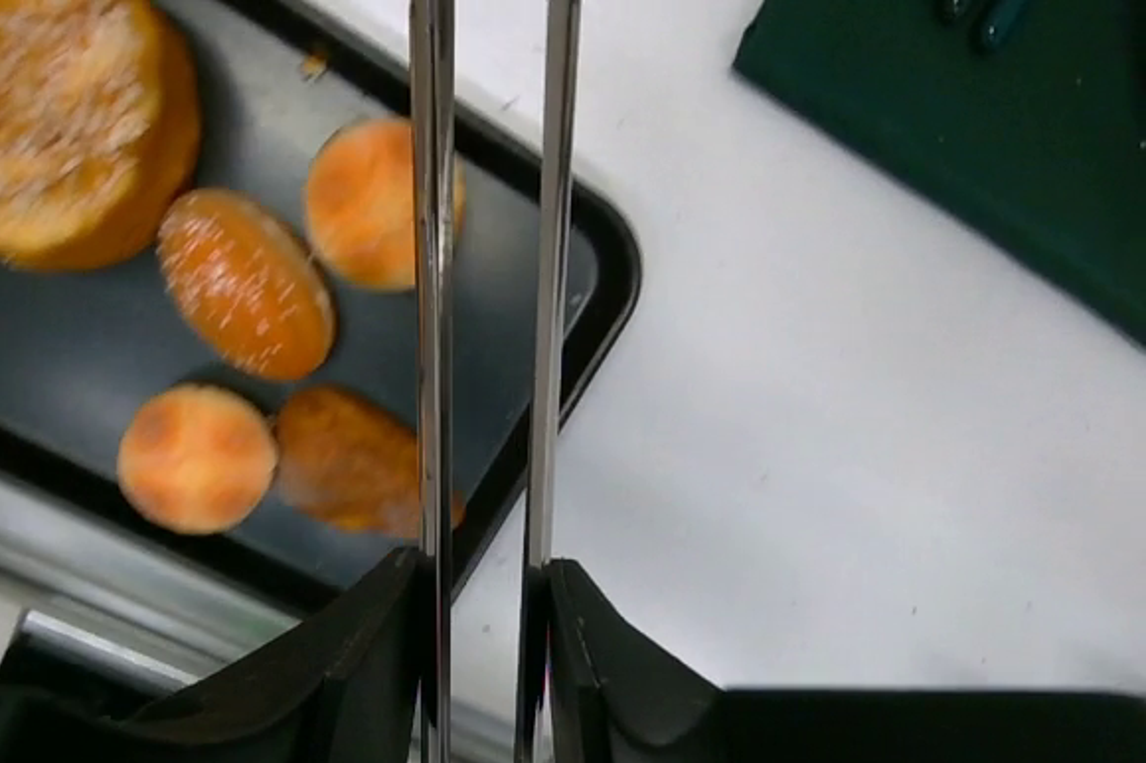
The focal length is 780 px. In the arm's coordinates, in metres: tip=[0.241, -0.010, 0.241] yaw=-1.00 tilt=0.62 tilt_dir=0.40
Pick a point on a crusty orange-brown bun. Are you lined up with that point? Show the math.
Crusty orange-brown bun: at (194, 449)
Where the gripper would land, going straight down: (442, 387)
Error right in the image: about -0.108 m
Error up in the image: about -0.021 m
Image right, in the arm's axes = (cos(yaw), sin(yaw)) = (cos(-1.00), sin(-1.00)) = (0.540, -0.841)
Image up, in the arm's axes = (-sin(yaw), cos(yaw)) = (0.841, 0.540)
Move = error right * image right + error up * image up = -0.108 * (0.540, -0.841) + (-0.021) * (0.841, 0.540) = (-0.076, 0.079) m
Goal = tip + move = (0.241, -0.010) + (-0.076, 0.079) = (0.165, 0.069) m
Length of the move = sqrt((-0.076)^2 + 0.079^2) = 0.110 m
Lined up (within 0.02 m)? 0.110 >= 0.02, so no
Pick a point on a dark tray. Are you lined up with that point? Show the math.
Dark tray: at (24, 374)
Where the gripper would land, going straight down: (442, 387)
Error right in the image: about -0.189 m
Error up in the image: about 0.007 m
Image right, in the arm's axes = (cos(yaw), sin(yaw)) = (cos(-1.00), sin(-1.00)) = (0.540, -0.841)
Image up, in the arm's axes = (-sin(yaw), cos(yaw)) = (0.841, 0.540)
Move = error right * image right + error up * image up = -0.189 * (0.540, -0.841) + 0.007 * (0.841, 0.540) = (-0.096, 0.163) m
Goal = tip + move = (0.241, -0.010) + (-0.096, 0.163) = (0.145, 0.153) m
Length of the move = sqrt((-0.096)^2 + 0.163^2) = 0.189 m
Lined up (within 0.02 m)? 0.189 >= 0.02, so no
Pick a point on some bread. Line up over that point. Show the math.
Bread: at (358, 192)
Where the gripper would land, going straight down: (442, 387)
Error right in the image: about -0.033 m
Error up in the image: about 0.083 m
Image right, in the arm's axes = (cos(yaw), sin(yaw)) = (cos(-1.00), sin(-1.00)) = (0.540, -0.841)
Image up, in the arm's axes = (-sin(yaw), cos(yaw)) = (0.841, 0.540)
Move = error right * image right + error up * image up = -0.033 * (0.540, -0.841) + 0.083 * (0.841, 0.540) = (0.052, 0.073) m
Goal = tip + move = (0.241, -0.010) + (0.052, 0.073) = (0.293, 0.063) m
Length of the move = sqrt(0.052^2 + 0.073^2) = 0.090 m
Lined up before the move (within 0.02 m)? 0.090 >= 0.02, so no
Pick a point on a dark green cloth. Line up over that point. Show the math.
Dark green cloth: at (1024, 137)
Where the gripper would land, going straight down: (442, 387)
Error right in the image: about 0.267 m
Error up in the image: about 0.116 m
Image right, in the arm's axes = (cos(yaw), sin(yaw)) = (cos(-1.00), sin(-1.00)) = (0.540, -0.841)
Image up, in the arm's axes = (-sin(yaw), cos(yaw)) = (0.841, 0.540)
Move = error right * image right + error up * image up = 0.267 * (0.540, -0.841) + 0.116 * (0.841, 0.540) = (0.242, -0.162) m
Goal = tip + move = (0.241, -0.010) + (0.242, -0.162) = (0.483, -0.172) m
Length of the move = sqrt(0.242^2 + (-0.162)^2) = 0.291 m
Lined up before the move (within 0.02 m)? 0.291 >= 0.02, so no
